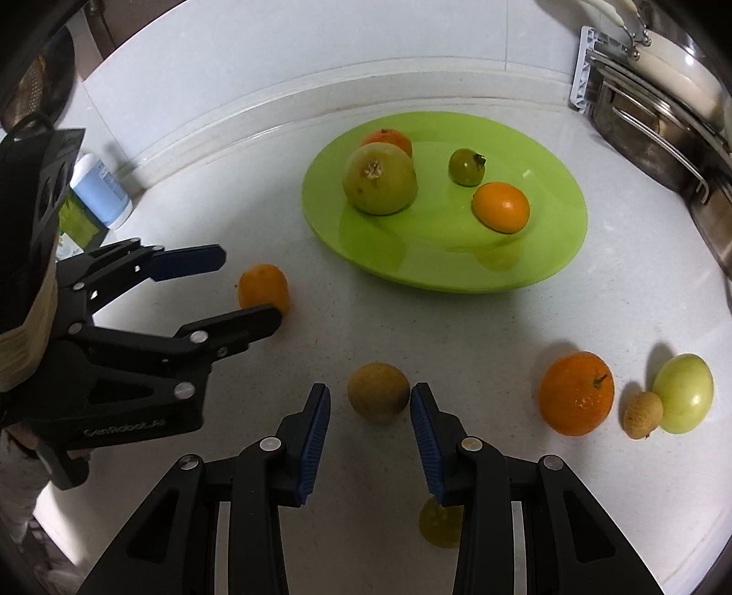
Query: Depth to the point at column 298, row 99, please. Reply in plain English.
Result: The distance between the lens and the point at column 298, row 99 is 27.4cm.
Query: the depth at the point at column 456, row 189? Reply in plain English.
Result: The camera depth at the point at column 456, row 189 is 19.1cm.
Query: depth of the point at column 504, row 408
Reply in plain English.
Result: The point at column 504, row 408 sits 12.5cm from the camera.
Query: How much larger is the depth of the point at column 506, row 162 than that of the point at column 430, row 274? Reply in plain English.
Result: The point at column 506, row 162 is more remote from the camera than the point at column 430, row 274 by 5.5cm.
